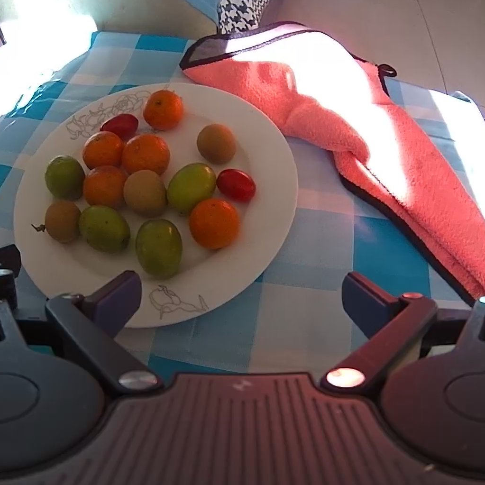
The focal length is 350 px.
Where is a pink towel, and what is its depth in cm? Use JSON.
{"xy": [326, 97], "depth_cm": 26.6}
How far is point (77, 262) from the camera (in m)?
0.206
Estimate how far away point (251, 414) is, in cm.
4.8
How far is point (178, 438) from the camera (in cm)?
4.3
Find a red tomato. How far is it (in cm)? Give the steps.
Position in the image: (236, 185)
Endpoints: (217, 177), (254, 192)
Apparent size = √((254 − 217)² + (192 − 177)²) = 40 px
True size ≈ 2.5 cm
Distance from the camera = focal length × true size ÷ apparent size = 350 × 2.5 ÷ 40 = 21.9 cm
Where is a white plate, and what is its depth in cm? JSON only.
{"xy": [207, 279], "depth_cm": 19.6}
